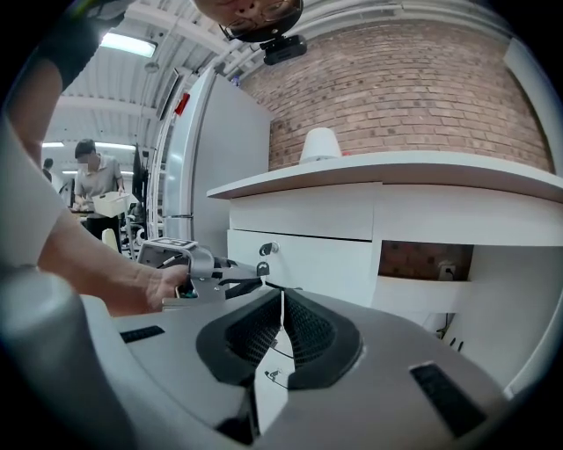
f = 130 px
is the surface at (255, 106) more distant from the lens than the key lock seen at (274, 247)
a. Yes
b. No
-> a
